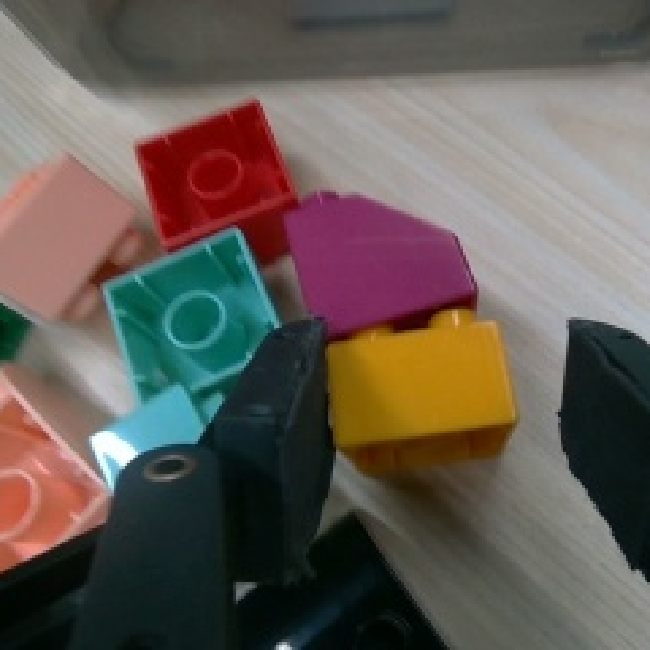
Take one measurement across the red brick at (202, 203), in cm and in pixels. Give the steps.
Real span ~ 3.2 cm
Edges: (154, 222), (286, 171)
Span in the image = sqrt((286 - 154)**2 + (222 - 171)**2) = 142 px
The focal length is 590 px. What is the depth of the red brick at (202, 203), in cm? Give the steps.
Depth = focal length * real span / span in the image = 590 * 3.2 / 142 = 13.3 cm
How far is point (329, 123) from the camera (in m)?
0.167
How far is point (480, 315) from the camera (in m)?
0.141
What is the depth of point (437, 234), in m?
0.114
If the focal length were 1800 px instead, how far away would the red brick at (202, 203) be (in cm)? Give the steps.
Depth = focal length * real span / span in the image = 1800 * 3.2 / 142 = 40.6 cm
